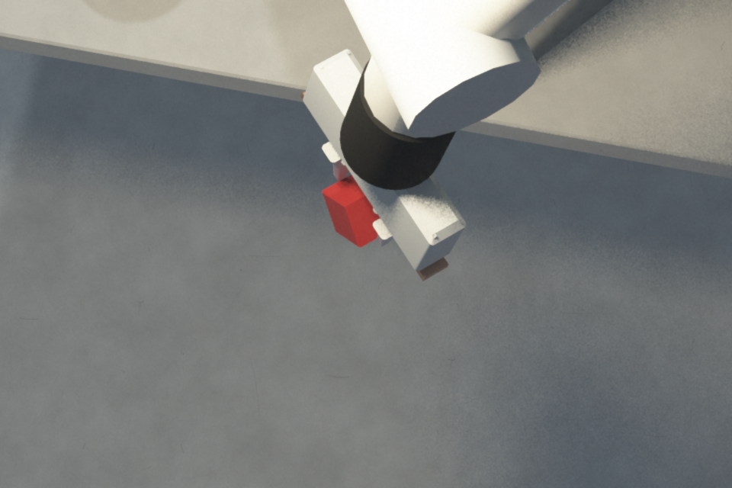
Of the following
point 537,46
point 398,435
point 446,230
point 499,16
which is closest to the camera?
point 499,16

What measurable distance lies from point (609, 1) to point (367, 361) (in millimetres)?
708

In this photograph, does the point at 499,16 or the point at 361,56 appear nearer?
the point at 499,16

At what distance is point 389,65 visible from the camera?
3.588ft

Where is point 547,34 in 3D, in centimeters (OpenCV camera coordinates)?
(12.2, -14.1, 151.3)

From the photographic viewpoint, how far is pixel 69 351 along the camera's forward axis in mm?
2192

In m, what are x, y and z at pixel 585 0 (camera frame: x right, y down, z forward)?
(0.147, -0.164, 1.510)

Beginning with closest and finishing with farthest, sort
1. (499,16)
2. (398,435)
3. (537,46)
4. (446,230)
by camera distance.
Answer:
(499,16), (446,230), (537,46), (398,435)

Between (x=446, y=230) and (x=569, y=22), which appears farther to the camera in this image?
(x=569, y=22)

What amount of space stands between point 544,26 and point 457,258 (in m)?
0.74

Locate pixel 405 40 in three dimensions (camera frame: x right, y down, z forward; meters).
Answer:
(0.019, -0.098, 1.083)

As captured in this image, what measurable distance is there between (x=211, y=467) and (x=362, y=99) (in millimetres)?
1036

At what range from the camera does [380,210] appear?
1.28 meters

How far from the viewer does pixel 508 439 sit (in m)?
2.16

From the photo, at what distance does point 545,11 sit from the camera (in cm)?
107.0

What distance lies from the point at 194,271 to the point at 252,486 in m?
0.22

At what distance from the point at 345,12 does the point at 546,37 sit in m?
0.14

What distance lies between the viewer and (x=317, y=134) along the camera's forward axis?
2.25 metres

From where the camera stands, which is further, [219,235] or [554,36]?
[219,235]

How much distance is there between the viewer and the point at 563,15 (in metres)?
1.50

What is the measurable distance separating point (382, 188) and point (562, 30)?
1.053ft

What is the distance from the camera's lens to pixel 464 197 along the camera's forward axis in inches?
87.74

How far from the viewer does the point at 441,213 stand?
1240 millimetres
